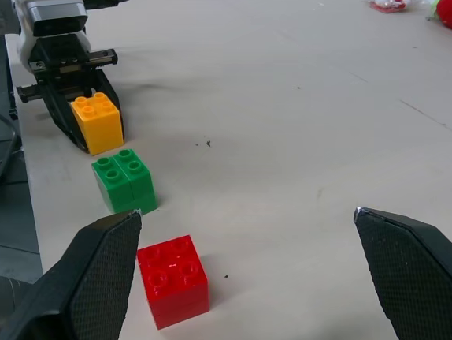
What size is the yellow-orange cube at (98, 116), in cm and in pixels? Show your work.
Actual size ≈ 4.6 cm
Edge pixels: (90, 97), (111, 148)
Size in pixels = sqrt((111 - 90)^2 + (148 - 97)^2) = 55 px
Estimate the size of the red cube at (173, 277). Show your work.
Actual size ≈ 4.4 cm
Edge pixels: (163, 243), (186, 318)
Size in pixels = sqrt((186 - 163)^2 + (318 - 243)^2) = 78 px
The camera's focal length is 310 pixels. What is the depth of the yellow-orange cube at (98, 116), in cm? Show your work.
Distance from the camera = focal length * actual size / size in pixels = 310 * 4.6 / 55 = 25.9 cm
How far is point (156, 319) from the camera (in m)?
0.160
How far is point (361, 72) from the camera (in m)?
0.386
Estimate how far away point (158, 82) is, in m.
0.364
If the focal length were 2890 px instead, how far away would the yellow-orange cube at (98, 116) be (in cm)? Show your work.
Distance from the camera = focal length * actual size / size in pixels = 2890 * 4.6 / 55 = 241.7 cm
